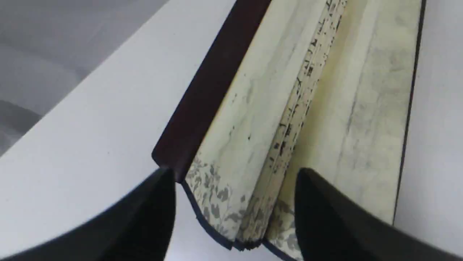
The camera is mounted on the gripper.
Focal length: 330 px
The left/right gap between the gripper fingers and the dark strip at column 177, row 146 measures 3.5 cm left.
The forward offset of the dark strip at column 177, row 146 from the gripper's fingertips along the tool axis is 7.6 cm.
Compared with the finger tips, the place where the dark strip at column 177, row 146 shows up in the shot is higher.
